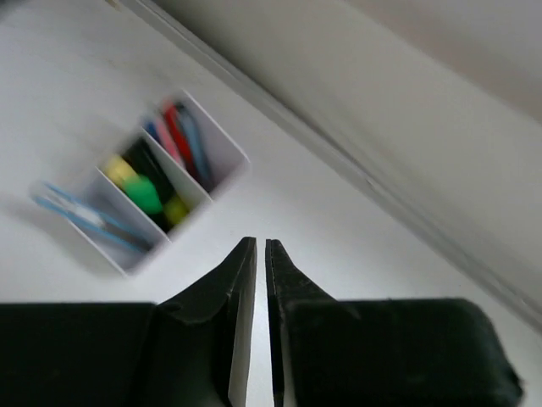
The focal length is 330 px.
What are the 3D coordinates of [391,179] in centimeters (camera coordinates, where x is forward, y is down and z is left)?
(54.2, -4.7, -19.4)

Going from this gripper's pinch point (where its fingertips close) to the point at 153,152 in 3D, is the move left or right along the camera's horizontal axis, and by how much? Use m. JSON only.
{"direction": "left", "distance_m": 0.109}

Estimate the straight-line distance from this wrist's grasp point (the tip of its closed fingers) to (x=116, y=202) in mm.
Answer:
224

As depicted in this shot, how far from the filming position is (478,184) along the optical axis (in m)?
0.455

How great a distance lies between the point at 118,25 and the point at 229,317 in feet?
1.622

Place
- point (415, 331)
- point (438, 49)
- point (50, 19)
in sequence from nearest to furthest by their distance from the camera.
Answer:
1. point (415, 331)
2. point (438, 49)
3. point (50, 19)

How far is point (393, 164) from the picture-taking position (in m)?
0.512

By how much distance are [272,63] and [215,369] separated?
1.597 ft

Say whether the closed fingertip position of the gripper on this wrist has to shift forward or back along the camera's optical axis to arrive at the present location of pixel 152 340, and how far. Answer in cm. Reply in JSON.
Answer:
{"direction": "back", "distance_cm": 11.2}

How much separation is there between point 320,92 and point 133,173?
0.291m

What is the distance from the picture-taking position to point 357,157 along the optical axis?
544 millimetres

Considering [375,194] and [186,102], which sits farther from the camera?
[375,194]

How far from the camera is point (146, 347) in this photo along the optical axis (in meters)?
0.035

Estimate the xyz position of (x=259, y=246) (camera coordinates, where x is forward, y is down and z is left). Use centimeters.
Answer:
(44.7, 5.1, 1.9)

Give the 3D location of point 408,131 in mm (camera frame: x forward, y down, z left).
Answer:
(445, -103, -182)

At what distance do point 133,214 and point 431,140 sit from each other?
375 millimetres

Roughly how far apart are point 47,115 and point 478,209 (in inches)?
23.29

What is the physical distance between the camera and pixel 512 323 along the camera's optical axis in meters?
0.617

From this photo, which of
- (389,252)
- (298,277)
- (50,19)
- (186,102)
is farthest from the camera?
(389,252)

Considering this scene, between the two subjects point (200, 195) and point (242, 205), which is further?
point (242, 205)

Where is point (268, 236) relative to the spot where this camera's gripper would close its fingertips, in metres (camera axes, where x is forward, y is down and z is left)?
(0.306, 0.022, 0.001)

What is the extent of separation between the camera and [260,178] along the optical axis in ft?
1.545

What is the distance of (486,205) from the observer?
0.480 metres

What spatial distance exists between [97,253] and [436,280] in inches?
20.40

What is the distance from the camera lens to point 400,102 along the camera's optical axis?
1.355 feet

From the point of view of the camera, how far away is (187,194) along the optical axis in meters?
0.334

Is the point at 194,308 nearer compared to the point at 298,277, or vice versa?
the point at 194,308
